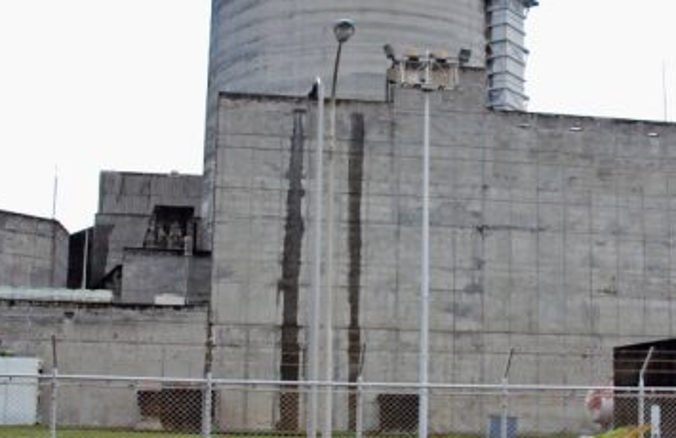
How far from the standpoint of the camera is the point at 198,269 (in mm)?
63584

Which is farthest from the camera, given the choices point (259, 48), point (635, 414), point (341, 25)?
point (259, 48)

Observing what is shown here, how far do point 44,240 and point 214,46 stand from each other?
19383 mm

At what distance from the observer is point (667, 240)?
54.3 metres

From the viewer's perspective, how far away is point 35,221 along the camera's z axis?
78.4m

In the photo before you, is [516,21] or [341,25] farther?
[516,21]

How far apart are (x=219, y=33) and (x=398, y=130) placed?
21469 mm

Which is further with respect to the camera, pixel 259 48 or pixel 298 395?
pixel 259 48

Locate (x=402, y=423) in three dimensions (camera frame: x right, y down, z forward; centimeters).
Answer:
(283, 893, 4855)

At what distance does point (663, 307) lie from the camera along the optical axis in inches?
2106

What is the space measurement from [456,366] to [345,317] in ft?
18.6

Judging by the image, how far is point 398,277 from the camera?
52.3 metres

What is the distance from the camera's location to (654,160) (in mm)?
54990

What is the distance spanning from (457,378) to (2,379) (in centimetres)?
3835

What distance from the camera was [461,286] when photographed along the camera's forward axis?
52521 millimetres

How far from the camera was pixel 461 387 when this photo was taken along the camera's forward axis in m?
14.1

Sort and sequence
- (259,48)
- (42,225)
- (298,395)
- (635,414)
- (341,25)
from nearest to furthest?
(341,25) → (635,414) → (298,395) → (259,48) → (42,225)

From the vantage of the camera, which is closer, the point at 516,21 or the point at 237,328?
the point at 237,328

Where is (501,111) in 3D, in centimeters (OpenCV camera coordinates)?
(803, -528, 5453)

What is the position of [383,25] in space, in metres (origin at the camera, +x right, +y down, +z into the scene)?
(2.62, -10.96, 63.62)

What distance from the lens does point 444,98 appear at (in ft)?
178

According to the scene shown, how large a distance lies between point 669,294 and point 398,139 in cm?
1520

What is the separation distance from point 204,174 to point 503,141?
2495 cm
